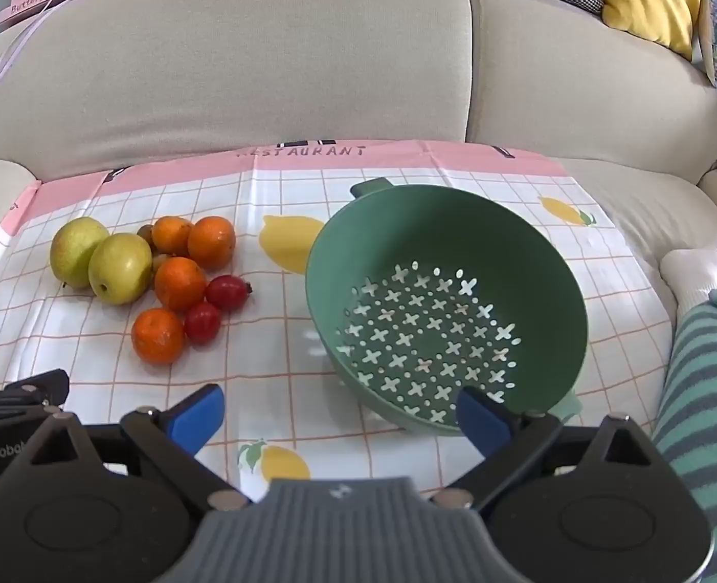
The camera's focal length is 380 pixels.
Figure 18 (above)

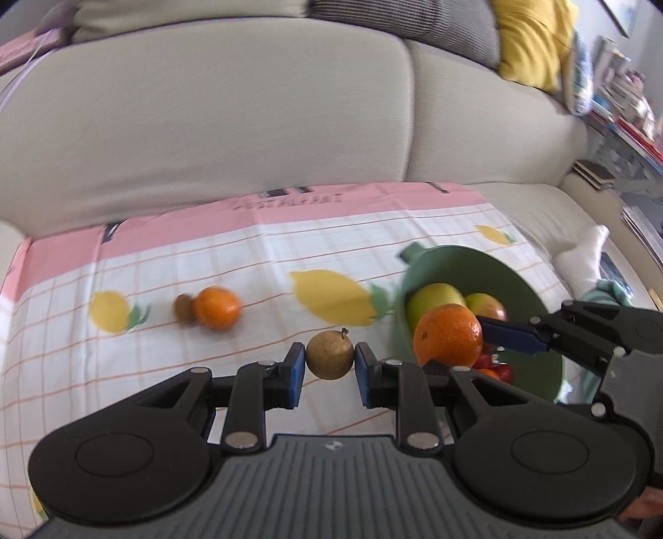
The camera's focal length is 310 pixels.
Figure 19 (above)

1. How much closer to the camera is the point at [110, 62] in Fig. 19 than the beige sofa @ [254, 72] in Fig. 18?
18.8 cm
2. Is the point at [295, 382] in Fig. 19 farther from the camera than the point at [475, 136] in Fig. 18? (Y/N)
N
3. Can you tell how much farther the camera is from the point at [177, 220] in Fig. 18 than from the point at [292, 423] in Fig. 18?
7.1 cm
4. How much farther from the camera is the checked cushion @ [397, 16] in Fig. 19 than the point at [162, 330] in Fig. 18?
17.3 cm
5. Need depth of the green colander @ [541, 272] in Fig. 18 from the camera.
29.2 cm
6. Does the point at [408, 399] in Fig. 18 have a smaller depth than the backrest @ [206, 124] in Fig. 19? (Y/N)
Y
